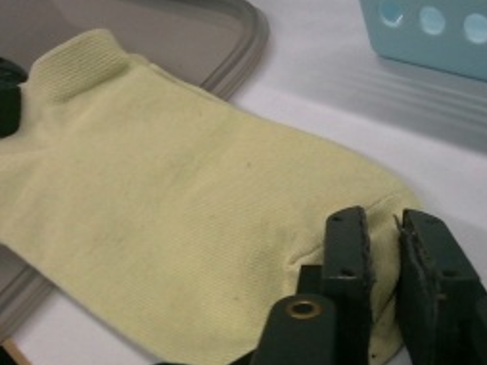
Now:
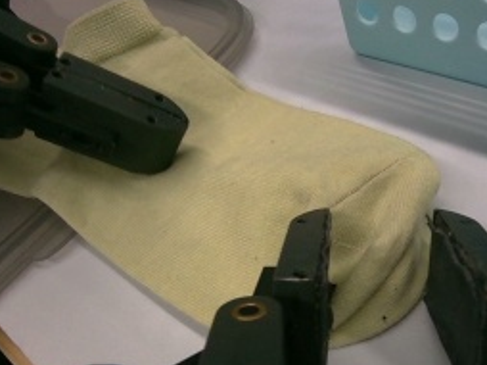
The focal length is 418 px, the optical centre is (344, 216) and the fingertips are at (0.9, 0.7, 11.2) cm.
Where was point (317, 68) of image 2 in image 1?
[337, 72]
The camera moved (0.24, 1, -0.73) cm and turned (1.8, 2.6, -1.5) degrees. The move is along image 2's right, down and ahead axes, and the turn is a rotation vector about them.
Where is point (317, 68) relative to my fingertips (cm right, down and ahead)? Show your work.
In image 1: (337, 72)
Lens distortion: small
Corrected for the turn = (337, 72) rotated by (-1.8, -2.6, 1.5) degrees = (322, 86)
Shift in y = 86 - 68 = 18 px
Pixels from centre = 86 - 216 = -130 px
Depth = (focal length × move down - pixels from centre × move ahead) / shift = (418 × 1 - (-130) × (-0.73)) / 18 = (418 - 94.9) / 18 = 323.1 / 18 = 18.0 cm
Right of the camera = (x - centre x) × depth / focal length = (317 - 344) × 18.0 / 418 = -1.2 cm
Down from the camera = (y - centre y) × depth / focal length = (68 - 216) × 18.0 / 418 = -6.4 cm
From the fingertips = (right, down, depth) - fingertips = (-1.2, -6.4, 18.0) - (0.9, 0.7, 11.2) = (-2.1, -7.1, 6.8) cm
Between the fingers? no
